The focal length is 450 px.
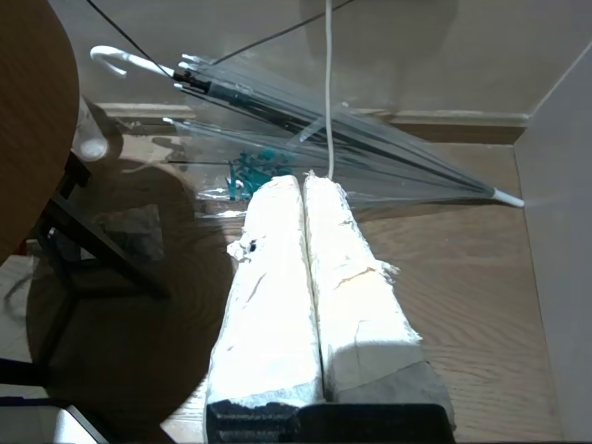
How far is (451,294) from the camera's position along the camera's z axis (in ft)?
2.487

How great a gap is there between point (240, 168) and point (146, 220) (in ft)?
0.713

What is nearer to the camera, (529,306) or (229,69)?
(229,69)

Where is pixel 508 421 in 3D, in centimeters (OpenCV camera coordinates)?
(31.9, 30.2, 70.0)

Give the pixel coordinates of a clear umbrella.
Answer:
[316,125]

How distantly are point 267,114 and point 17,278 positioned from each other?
51.3cm

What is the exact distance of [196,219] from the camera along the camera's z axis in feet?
2.551

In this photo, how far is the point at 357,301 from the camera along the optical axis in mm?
83

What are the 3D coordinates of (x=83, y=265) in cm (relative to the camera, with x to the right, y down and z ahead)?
(-36.5, 7.4, 73.2)

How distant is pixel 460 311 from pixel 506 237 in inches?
6.15

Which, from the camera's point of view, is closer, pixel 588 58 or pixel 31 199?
pixel 31 199

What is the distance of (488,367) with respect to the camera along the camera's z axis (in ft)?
2.374

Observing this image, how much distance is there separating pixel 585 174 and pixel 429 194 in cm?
21.8

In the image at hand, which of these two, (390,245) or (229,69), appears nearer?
(229,69)

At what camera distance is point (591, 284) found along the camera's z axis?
626 mm

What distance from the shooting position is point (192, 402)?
0.682m

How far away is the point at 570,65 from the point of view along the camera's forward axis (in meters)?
0.681

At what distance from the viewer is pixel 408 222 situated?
795 mm
